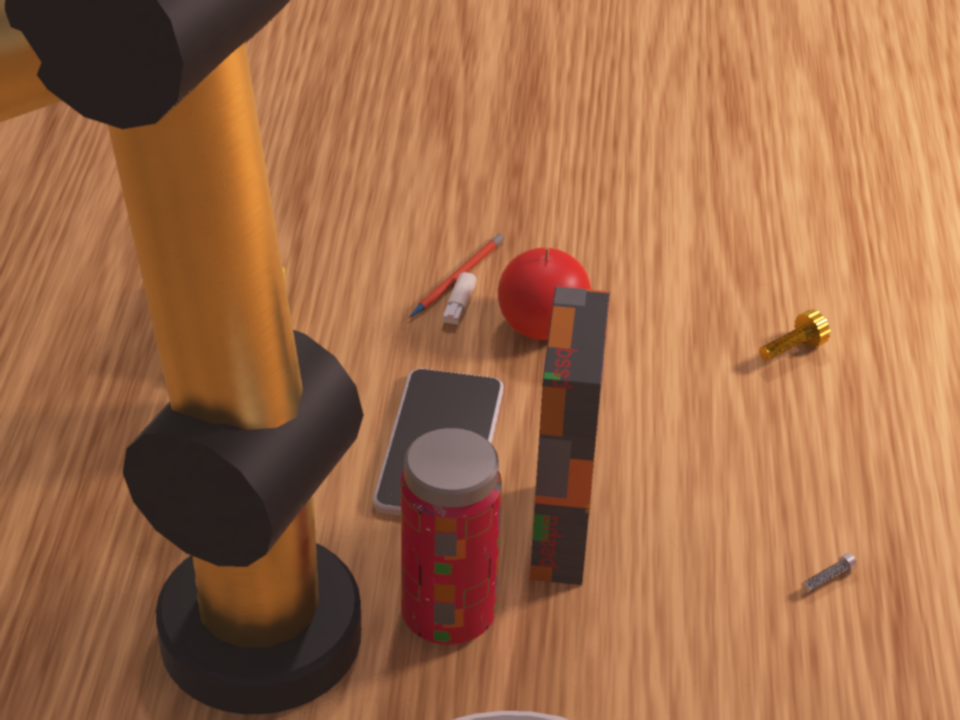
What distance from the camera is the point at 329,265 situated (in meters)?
1.469

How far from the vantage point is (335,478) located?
1.286 metres

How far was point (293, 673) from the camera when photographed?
1.110m

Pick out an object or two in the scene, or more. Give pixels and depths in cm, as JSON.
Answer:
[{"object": "box", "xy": [568, 433], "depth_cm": 112.6}, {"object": "pen", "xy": [456, 274], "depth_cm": 145.3}]

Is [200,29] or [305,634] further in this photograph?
[305,634]

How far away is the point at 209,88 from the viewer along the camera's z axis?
880mm

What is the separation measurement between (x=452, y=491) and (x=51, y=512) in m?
0.329

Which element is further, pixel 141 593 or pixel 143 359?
pixel 143 359

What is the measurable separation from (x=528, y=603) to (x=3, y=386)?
436mm

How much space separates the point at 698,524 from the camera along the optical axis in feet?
4.136

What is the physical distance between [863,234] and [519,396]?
0.358 metres

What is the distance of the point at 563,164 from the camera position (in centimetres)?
158.4

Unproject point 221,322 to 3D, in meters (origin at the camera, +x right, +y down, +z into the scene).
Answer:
(-0.136, -0.020, 0.959)

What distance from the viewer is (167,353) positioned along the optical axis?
986 mm

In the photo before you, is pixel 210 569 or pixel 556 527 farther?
pixel 556 527

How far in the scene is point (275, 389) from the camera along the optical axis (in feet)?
3.291

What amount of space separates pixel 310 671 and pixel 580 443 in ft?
0.712

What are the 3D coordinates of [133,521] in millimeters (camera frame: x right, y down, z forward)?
(-238, 111, 1249)
